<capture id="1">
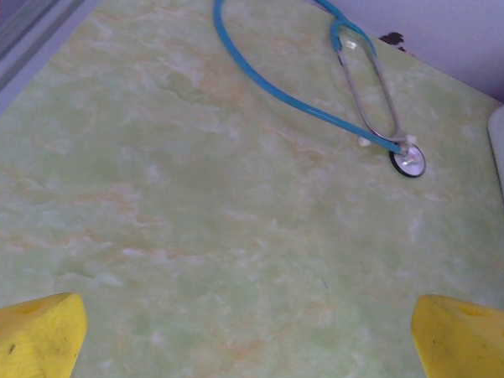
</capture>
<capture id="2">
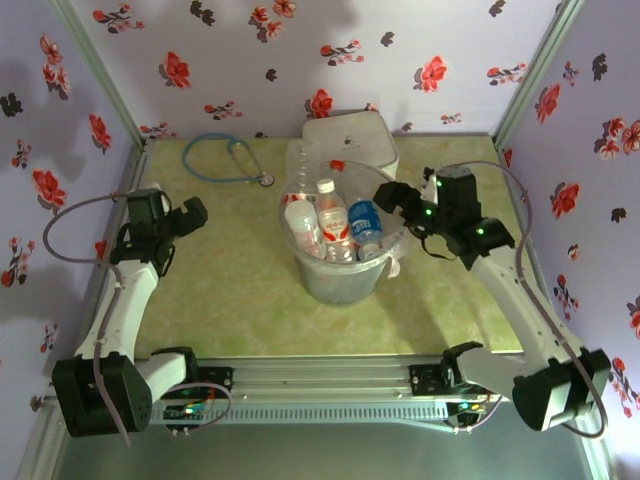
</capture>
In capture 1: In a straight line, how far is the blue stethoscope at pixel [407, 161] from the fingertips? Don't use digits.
Thirty-three centimetres
